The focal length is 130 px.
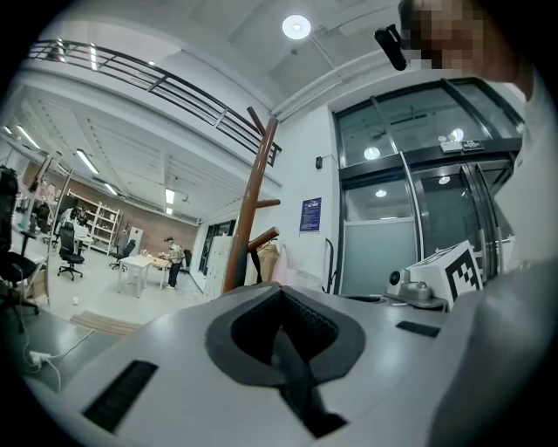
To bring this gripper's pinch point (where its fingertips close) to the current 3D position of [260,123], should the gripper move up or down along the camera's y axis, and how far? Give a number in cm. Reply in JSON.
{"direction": "up", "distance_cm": 33.8}

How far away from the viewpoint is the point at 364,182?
170.1cm

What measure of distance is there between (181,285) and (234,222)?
9.906 ft

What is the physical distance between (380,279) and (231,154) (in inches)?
102.21

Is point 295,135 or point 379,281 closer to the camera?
point 379,281

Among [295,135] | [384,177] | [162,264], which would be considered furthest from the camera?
[162,264]

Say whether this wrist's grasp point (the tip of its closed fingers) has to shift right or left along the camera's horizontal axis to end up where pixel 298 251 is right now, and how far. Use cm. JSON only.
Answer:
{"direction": "right", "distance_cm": 17.3}

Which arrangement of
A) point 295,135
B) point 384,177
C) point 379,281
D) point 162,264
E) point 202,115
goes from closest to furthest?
point 379,281 → point 384,177 → point 202,115 → point 295,135 → point 162,264

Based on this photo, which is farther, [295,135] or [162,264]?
[162,264]

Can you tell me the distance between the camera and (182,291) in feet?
11.01

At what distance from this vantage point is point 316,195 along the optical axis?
1.77 metres

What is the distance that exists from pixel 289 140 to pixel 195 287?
18.096ft

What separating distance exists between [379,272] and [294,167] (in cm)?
211.6

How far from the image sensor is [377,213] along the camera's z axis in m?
1.50

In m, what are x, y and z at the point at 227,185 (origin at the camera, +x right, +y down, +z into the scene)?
(-1.143, -0.826, 2.792)

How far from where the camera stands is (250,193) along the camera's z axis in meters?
0.29

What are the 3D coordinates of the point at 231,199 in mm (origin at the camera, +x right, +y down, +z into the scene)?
(-1312, -631, 3496)

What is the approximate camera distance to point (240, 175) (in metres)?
1.91

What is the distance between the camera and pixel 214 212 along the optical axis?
4.66m

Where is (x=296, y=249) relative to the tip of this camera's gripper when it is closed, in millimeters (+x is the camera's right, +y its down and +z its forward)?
(153, 203, 1124)

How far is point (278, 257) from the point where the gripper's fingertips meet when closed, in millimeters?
1392

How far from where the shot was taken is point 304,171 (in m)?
2.08

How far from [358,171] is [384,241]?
3.405 ft

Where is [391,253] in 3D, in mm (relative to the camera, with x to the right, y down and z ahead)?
(1304, 365, 1246)

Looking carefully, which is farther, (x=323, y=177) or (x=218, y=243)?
(x=218, y=243)

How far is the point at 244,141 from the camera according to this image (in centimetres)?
224.1

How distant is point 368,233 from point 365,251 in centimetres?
23.8
